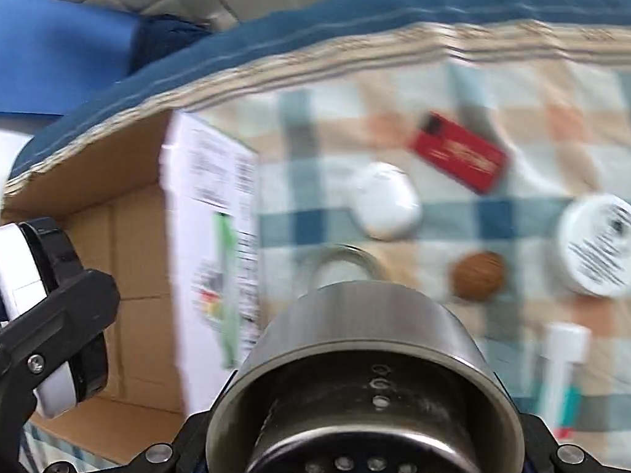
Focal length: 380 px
Input: If two balls were rolled at equal speed straight from the camera, one to the white jar and one to the steel strainer, which object would be hit first, the white jar or the steel strainer?
Output: the steel strainer
Input: A curtain drawn sideways across the camera's view hides the white jar sooner than the walnut. Was it drawn from the right or left?
Output: right
Input: Which way must the camera pan, right or left, for the red card box at pixel <459, 151> to leave the frame without ever passing the middle?
Output: left
Input: Once the picture is rotated 180 degrees, which would have the smaller top-origin y pixel value, the steel strainer or the walnut?
Output: the steel strainer
Input: If I want to set a napkin beside the steel strainer on the side facing the white tube, which side of the steel strainer is that in the image, left or right?
Output: right
Input: Does reaching the steel strainer with the camera take a longer move than reaching the white tube?
Output: no
